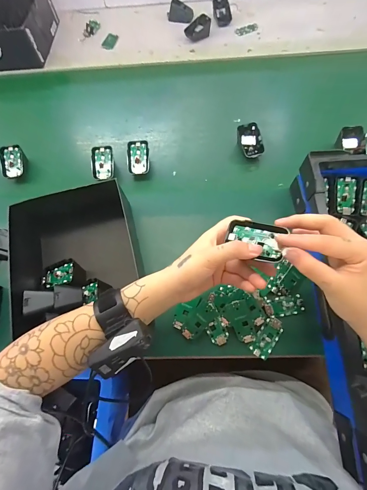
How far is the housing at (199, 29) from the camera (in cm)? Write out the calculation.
Endpoints: (189, 39), (210, 18)
True size ~ 8.1 cm
Size in the image = sqrt((210 - 189)**2 + (39 - 18)**2) = 30 px
Focal length ~ 250 px
Distance = focal length * true size / size in the image = 250 * 8.1 / 30 = 67.5 cm
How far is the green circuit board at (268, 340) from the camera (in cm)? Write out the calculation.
Endpoints: (279, 319), (255, 356)
True size ~ 6.9 cm
Size in the image = sqrt((279 - 255)**2 + (356 - 319)**2) = 44 px
Distance = focal length * true size / size in the image = 250 * 6.9 / 44 = 39.2 cm
